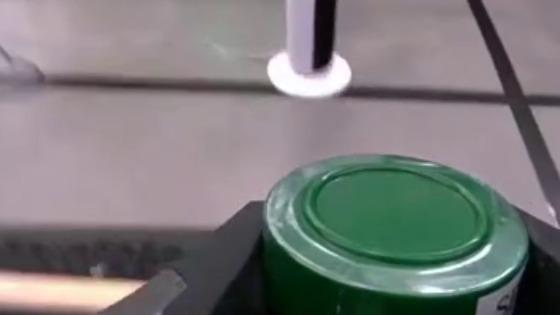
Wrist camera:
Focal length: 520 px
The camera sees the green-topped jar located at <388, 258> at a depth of 0.08 m.
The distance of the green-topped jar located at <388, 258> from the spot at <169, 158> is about 1.54 m.
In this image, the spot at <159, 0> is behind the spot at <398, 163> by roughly 2.20 m.
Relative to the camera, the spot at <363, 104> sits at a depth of 1.77 m.
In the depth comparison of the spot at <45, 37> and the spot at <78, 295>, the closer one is the spot at <78, 295>.
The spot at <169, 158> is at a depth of 1.59 m.
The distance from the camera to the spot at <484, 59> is 1.97 m.
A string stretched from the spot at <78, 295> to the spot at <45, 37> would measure 2.07 m.
